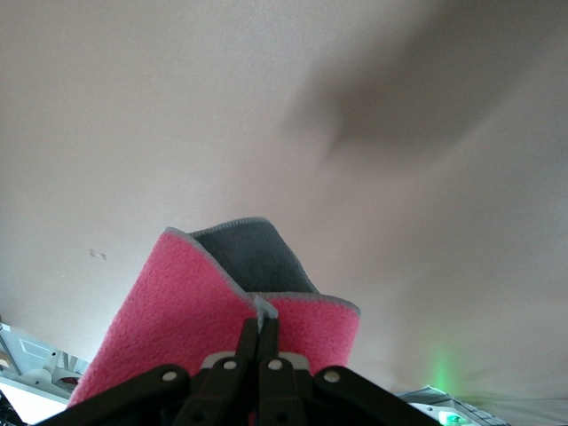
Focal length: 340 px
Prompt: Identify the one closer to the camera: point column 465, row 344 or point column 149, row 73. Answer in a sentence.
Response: Point column 149, row 73 is nearer.

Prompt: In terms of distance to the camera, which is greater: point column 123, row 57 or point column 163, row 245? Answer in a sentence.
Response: Point column 123, row 57 sits farther back.

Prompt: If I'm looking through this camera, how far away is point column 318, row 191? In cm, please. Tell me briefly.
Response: Roughly 37.0 cm from the viewpoint.

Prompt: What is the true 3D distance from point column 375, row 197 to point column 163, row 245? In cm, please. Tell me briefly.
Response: Best guess: 23.4 cm.

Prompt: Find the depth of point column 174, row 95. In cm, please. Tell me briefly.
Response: 32.9 cm or so.

